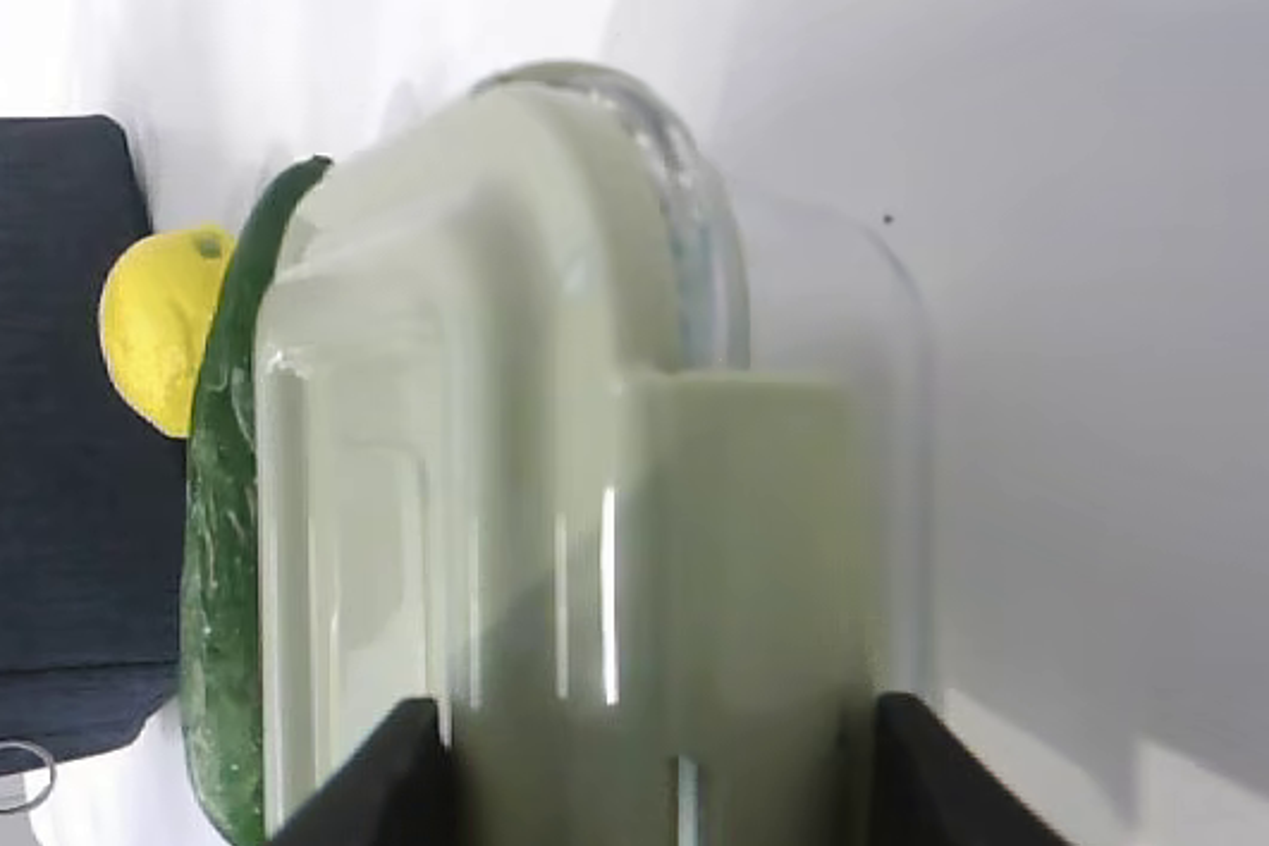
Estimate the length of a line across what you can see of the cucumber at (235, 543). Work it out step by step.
Real size ≈ 15.4 cm
Edges: (209, 819), (270, 184)
Size in pixels = √((270 - 209)² + (819 - 184)²) = 638 px
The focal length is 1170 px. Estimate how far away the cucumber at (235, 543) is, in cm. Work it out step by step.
Depth = focal length × real size / size in pixels = 1170 × 15.4 / 638 = 28.2 cm
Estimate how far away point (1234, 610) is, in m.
0.116
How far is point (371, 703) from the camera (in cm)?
14.1
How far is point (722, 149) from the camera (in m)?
0.173
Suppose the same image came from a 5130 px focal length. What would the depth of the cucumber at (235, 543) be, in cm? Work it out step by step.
Depth = focal length × real size / size in pixels = 5130 × 15.4 / 638 = 123.8 cm
